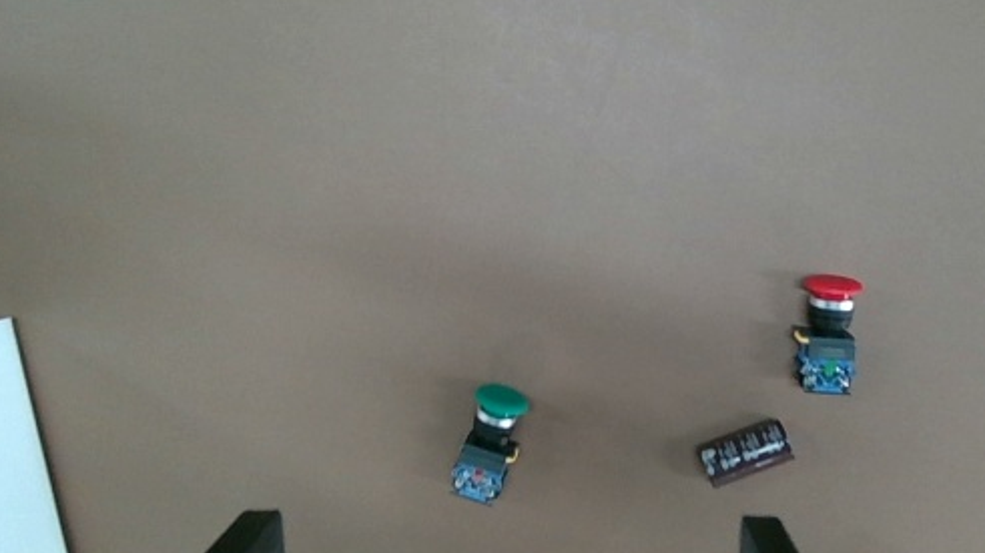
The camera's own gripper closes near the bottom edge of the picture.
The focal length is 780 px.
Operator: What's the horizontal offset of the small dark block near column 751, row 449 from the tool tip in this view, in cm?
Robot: right: 14.0 centimetres
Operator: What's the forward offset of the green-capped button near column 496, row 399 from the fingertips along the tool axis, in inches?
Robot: 14.6 inches
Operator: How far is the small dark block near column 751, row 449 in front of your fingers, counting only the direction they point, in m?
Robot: 0.365 metres
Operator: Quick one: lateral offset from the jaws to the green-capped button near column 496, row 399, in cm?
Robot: left: 3.7 centimetres
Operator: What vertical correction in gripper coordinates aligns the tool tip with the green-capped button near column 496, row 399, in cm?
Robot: down: 8.6 centimetres
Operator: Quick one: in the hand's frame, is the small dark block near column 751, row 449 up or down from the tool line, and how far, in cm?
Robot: down: 12.1 centimetres
